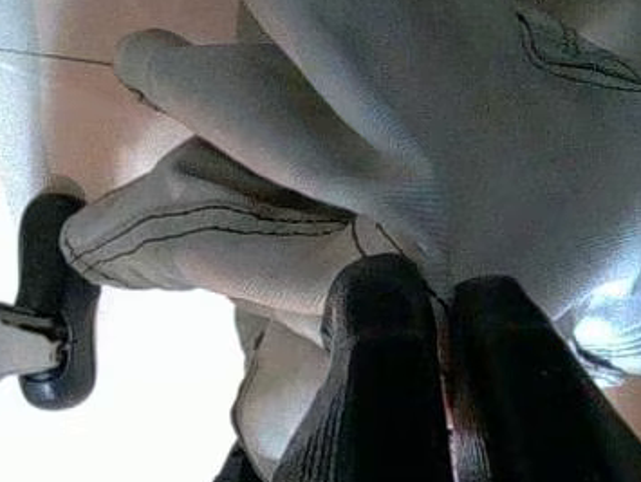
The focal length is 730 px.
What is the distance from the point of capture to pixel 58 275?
2.091 feet

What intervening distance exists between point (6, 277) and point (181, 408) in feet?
0.65

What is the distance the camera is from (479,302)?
0.09 m

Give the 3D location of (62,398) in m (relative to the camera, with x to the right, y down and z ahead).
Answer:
(-0.221, 0.135, 0.641)

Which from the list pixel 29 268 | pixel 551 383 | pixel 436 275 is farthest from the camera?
pixel 29 268

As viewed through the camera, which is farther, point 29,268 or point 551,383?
point 29,268

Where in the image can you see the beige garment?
(481, 172)

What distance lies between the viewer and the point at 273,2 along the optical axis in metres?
0.12

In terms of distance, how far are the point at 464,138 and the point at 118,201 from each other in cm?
8.7

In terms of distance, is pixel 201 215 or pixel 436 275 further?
pixel 201 215

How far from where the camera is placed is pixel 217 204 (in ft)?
0.47

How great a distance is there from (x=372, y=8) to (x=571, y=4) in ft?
1.84

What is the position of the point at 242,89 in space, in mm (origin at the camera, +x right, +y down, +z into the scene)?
(-13, -27, 130)

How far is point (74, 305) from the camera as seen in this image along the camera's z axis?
648 mm

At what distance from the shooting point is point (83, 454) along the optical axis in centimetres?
69.2

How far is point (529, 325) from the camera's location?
0.08 meters

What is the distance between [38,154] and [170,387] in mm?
239

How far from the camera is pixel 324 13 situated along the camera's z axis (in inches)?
4.70
